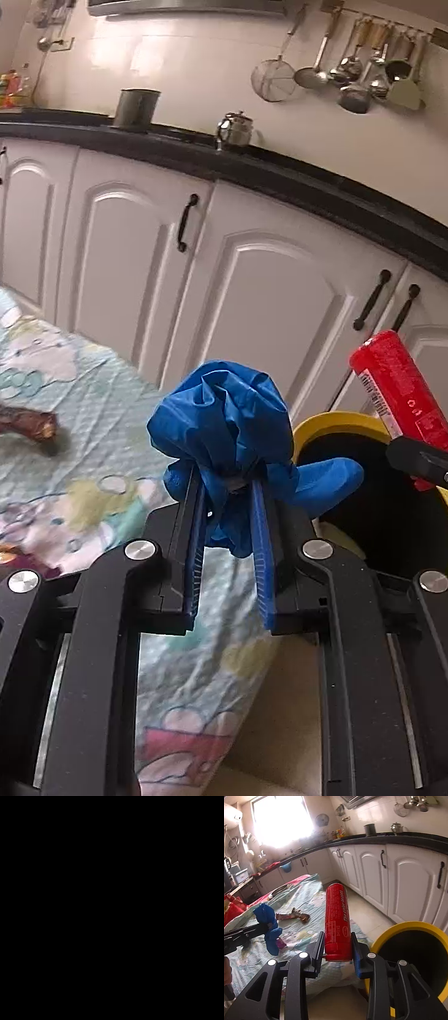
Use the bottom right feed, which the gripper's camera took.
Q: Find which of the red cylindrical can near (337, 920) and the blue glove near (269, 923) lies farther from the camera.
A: The blue glove
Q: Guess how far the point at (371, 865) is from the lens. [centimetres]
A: 76.4 centimetres
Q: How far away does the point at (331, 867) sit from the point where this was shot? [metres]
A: 1.701 metres
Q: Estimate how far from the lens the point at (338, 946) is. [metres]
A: 0.090 metres
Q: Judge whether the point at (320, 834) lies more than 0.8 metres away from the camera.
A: Yep
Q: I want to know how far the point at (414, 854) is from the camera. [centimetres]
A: 36.4 centimetres
